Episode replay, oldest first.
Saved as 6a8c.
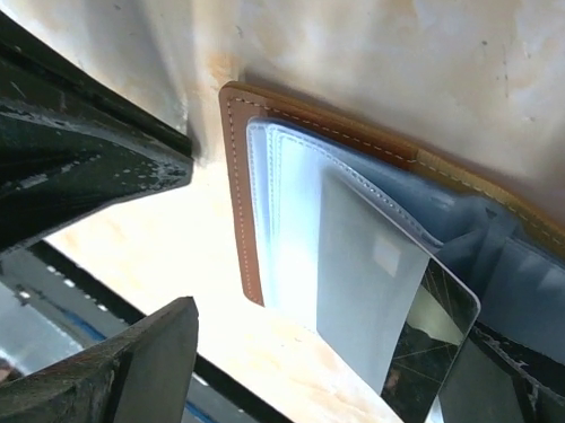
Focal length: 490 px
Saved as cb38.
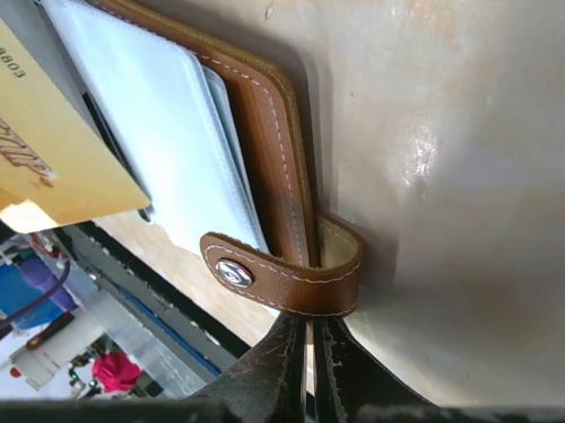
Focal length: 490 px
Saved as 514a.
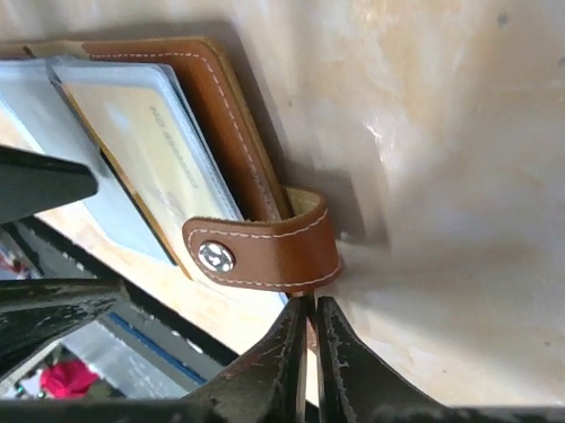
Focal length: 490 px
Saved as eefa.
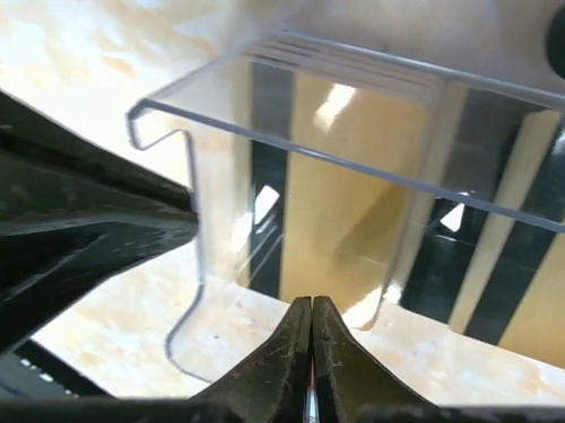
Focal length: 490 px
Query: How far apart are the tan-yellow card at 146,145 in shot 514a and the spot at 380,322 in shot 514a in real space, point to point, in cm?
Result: 8.7 cm
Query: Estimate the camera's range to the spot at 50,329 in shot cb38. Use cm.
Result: 102.2 cm
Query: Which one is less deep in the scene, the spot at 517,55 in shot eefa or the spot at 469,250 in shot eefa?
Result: the spot at 517,55 in shot eefa
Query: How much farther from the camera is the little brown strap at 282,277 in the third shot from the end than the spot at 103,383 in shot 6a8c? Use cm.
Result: 2.3 cm
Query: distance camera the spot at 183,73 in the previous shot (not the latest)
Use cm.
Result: 11.9 cm
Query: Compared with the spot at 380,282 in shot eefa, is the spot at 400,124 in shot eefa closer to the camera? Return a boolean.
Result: true
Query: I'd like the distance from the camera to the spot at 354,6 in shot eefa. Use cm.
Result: 13.6 cm
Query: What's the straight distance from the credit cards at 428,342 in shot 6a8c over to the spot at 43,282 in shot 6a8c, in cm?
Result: 37.0 cm
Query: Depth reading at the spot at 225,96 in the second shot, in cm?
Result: 9.9 cm
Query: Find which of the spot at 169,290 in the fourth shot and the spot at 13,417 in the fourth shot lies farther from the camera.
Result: the spot at 169,290 in the fourth shot
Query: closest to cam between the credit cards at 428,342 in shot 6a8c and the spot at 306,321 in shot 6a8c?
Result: the credit cards at 428,342 in shot 6a8c
